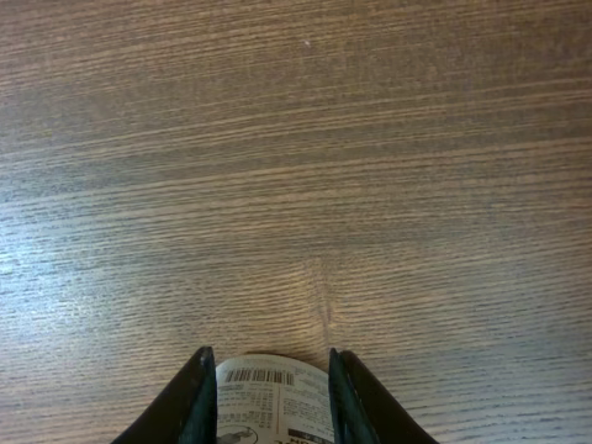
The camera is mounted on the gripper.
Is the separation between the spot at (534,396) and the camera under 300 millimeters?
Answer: yes
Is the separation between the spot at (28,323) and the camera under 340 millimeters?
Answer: yes
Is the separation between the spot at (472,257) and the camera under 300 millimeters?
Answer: yes
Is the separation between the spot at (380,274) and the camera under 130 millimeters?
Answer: no
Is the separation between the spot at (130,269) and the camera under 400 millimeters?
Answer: yes
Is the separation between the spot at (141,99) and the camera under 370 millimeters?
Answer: yes
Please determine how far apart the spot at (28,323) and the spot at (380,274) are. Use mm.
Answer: Best guess: 170 millimeters.
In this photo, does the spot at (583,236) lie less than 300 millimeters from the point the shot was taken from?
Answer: yes
